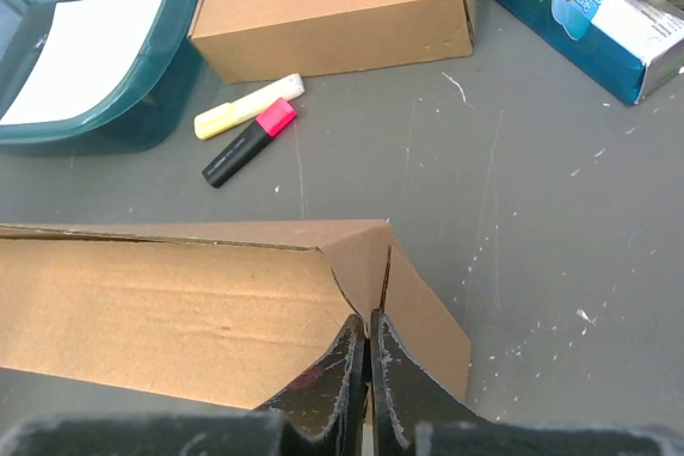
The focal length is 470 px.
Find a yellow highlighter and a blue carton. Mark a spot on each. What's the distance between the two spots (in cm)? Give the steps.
Yellow highlighter: pixel (221, 118), depth ≈ 45.4 cm
Blue carton: pixel (605, 23), depth ≈ 32.6 cm
Offset in the image plane ≈ 31.6 cm
Depth offset = 45.4 - 32.6 = 12.8 cm
Distance = √(offset in the image plane² + depth offset²) = √(31.6² + 12.8²) = 34.1 cm
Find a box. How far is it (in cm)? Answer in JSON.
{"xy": [266, 24], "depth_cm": 40.9}
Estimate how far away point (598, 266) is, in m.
0.312
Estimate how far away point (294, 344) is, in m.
0.158
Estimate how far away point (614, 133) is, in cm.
34.0
